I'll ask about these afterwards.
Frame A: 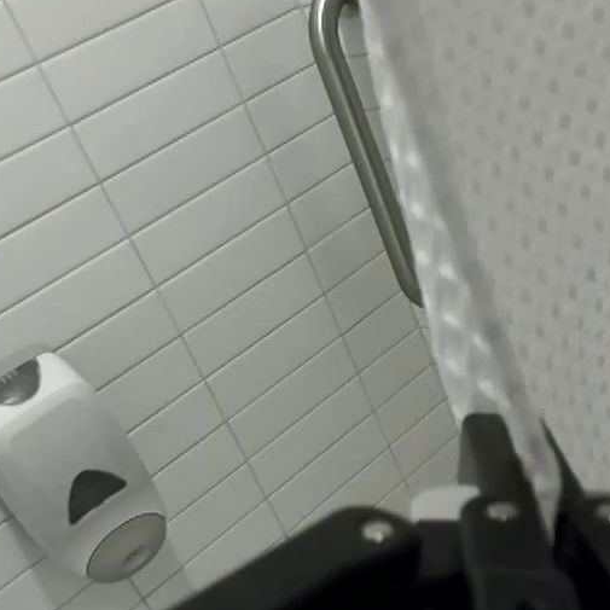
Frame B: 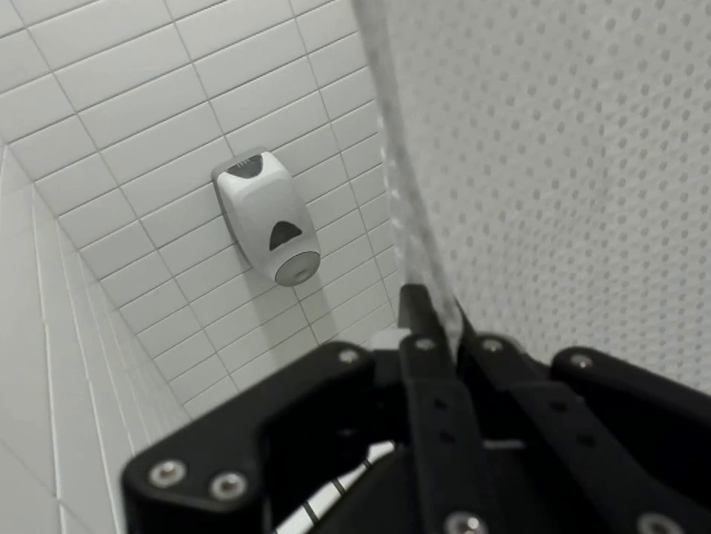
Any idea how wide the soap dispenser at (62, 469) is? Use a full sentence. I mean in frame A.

In reality, the soap dispenser at (62, 469) is 16.1 centimeters wide.

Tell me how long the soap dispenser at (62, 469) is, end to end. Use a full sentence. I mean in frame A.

The estimated length of the soap dispenser at (62, 469) is 30.9 centimeters.

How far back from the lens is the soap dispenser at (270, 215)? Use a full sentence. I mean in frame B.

Looking through the camera, the soap dispenser at (270, 215) is about 112.1 centimeters away.

